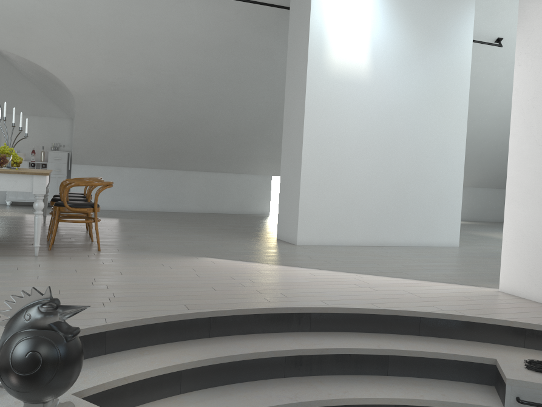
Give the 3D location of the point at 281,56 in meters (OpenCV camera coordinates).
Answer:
(0.19, -2.55, 9.32)

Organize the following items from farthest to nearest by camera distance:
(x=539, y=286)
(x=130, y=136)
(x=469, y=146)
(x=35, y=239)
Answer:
(x=469, y=146) > (x=130, y=136) > (x=35, y=239) > (x=539, y=286)

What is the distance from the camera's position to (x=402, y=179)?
768 centimetres

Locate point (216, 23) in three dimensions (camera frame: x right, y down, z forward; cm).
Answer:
(-86, -286, 846)

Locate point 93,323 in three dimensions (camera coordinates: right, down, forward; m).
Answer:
(-1.00, 0.68, 3.03)

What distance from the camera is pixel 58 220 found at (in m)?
5.51

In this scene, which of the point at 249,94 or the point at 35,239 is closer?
the point at 35,239

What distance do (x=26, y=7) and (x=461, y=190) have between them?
272 inches

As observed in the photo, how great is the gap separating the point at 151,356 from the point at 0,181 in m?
2.78

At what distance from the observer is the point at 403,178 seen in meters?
7.69

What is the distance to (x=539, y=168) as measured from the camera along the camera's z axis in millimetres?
4413

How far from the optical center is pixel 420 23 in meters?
7.62

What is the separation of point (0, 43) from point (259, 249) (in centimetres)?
523

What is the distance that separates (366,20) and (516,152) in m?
3.46

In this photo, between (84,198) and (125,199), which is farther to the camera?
(125,199)

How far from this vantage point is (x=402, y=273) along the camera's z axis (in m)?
5.42

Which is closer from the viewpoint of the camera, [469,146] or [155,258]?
[155,258]

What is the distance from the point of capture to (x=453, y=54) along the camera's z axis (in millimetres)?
7867

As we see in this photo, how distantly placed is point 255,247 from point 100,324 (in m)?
3.73

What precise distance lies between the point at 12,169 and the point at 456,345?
4.71 m

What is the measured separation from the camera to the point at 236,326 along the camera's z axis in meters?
3.56

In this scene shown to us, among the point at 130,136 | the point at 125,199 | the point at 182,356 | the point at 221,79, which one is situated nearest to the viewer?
the point at 182,356

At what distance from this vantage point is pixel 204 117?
10306 mm
